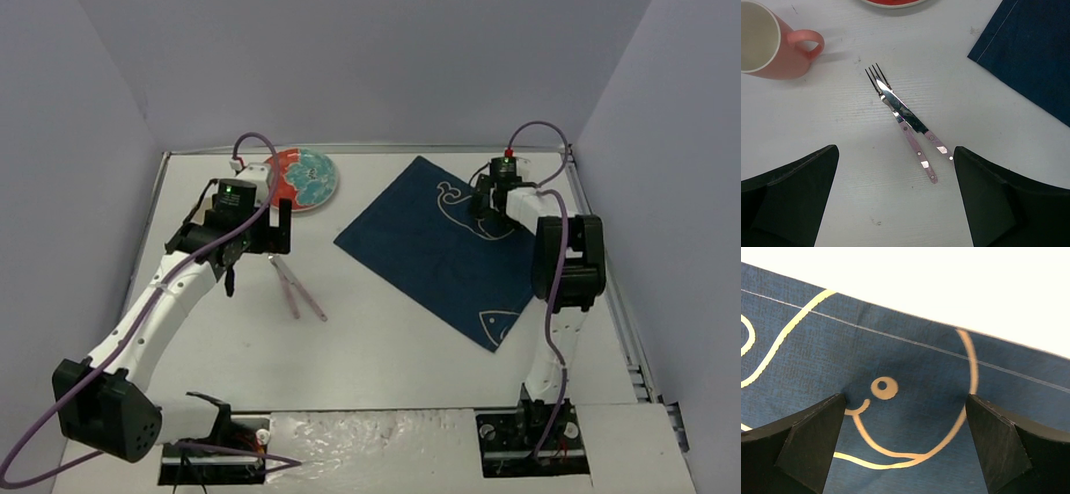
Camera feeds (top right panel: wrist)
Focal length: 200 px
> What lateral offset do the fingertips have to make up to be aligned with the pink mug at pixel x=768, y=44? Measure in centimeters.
left by 16.4
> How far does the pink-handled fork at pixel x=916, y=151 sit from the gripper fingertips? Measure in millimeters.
180
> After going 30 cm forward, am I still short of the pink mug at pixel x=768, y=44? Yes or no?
no
